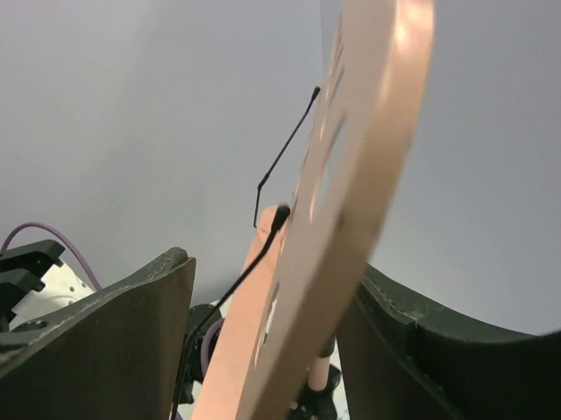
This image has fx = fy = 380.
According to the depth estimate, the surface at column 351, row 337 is 114 mm from the camera.
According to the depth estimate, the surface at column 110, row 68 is 702 mm from the camera.
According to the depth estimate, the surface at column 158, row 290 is 103 mm from the camera.
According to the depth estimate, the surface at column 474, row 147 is 666 mm from the camera.
